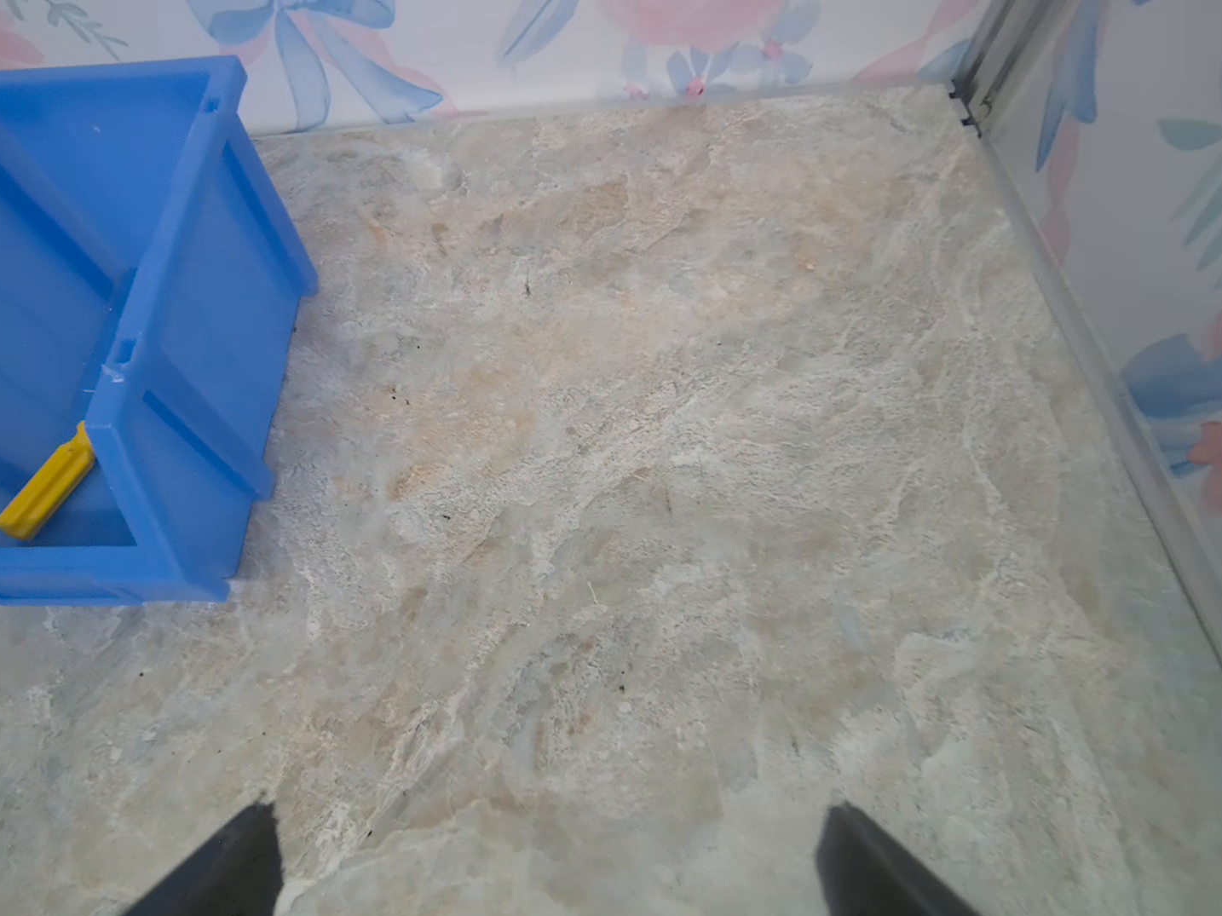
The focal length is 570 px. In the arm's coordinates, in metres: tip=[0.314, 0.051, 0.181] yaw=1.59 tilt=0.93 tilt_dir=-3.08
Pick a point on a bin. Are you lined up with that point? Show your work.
Bin: at (68, 271)
Going straight down, the gripper lands at: (607, 830)
Gap right in the picture ≈ -0.315 m
Gap up in the picture ≈ 0.271 m
Picture right, in the arm's axes = (cos(yaw), sin(yaw)) = (cos(1.59), sin(1.59)) = (-0.019, 1.000)
Picture up, in the arm's axes = (-sin(yaw), cos(yaw)) = (-1.000, -0.019)
Move = gap right × picture right + gap up × picture up = -0.315 × (-0.019, 1.000) + 0.271 × (-1.000, -0.019) = (-0.265, -0.320) m
New position = tip + move = (0.314, 0.051) + (-0.265, -0.320) = (0.049, -0.269) m
Distance to move = √((-0.265)² + (-0.320)²) = 0.415 m
Lined up (within 0.02 m)? 0.415 ≥ 0.02, so no
